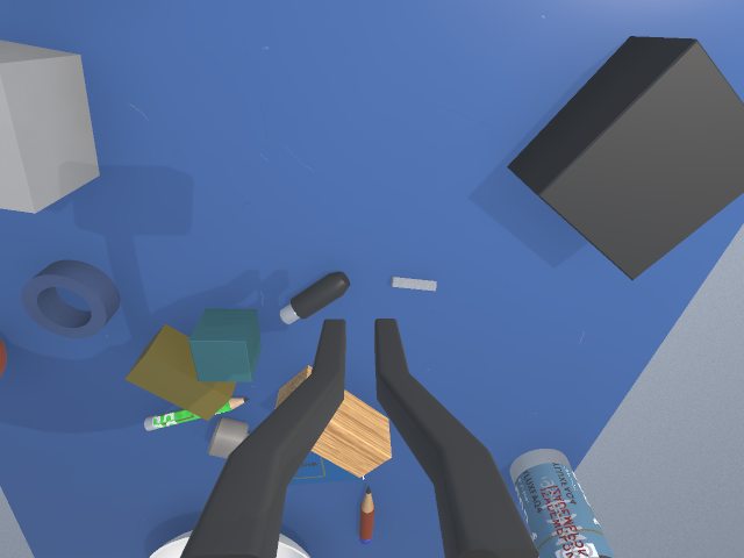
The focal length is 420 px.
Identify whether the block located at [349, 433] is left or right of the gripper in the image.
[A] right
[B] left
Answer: B
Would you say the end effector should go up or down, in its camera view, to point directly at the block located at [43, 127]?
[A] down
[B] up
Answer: B
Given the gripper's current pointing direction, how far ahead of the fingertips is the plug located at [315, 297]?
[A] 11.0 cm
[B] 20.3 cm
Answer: A
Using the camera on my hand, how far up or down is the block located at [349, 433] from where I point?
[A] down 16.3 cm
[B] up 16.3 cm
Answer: A
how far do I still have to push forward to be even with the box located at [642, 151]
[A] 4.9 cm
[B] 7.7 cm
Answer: B
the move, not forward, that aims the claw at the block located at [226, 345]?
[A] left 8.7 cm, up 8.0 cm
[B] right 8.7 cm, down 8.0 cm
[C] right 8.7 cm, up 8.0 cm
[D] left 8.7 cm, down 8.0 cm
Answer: D
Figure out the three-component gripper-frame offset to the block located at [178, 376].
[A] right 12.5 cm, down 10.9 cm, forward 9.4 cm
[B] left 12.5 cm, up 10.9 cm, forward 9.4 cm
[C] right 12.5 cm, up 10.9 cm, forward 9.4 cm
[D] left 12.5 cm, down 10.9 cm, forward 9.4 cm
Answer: D
